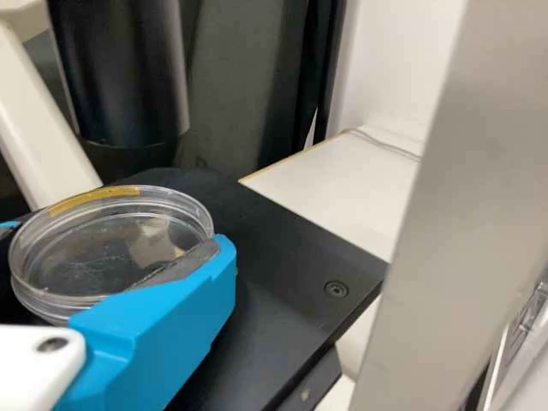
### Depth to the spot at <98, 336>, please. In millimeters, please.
Seen from the camera, the spot at <98, 336> lies at a depth of 68 mm.

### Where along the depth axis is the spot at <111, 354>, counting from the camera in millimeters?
Along the camera's viewing axis, the spot at <111, 354> is 68 mm out.

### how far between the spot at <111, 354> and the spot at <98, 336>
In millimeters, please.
The distance separating the spot at <111, 354> and the spot at <98, 336> is roughly 4 mm.

